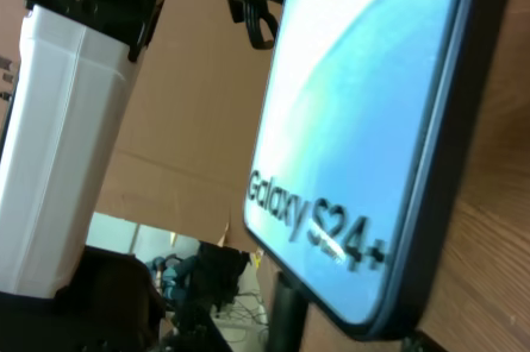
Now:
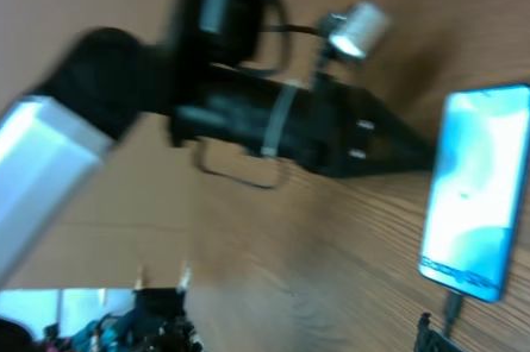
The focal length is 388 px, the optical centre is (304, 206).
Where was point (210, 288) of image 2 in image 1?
hidden
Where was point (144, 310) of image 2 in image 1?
[203, 260]
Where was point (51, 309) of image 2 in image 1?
[128, 237]
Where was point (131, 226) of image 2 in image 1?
[228, 186]
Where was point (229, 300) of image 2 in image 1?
hidden
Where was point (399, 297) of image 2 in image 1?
[513, 342]
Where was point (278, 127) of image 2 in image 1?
hidden
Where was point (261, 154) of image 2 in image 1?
moved
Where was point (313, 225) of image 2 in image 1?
hidden
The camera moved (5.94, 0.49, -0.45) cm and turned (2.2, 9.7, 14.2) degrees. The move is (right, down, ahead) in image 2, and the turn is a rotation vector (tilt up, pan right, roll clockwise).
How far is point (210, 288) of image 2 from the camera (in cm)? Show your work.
Same point in image 1: hidden, so can't triangulate
Depth by eye ≈ 78.5 cm
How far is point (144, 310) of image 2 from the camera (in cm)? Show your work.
Same point in image 1: (203, 260)
Lens distortion: small
Corrected for the turn = (203, 260) rotated by (-2.2, -9.7, -14.2) degrees = (148, 312)
Disparity in x = 148 - 144 = 4 px, too small to triangulate
Depth by eye ≈ 308.2 cm
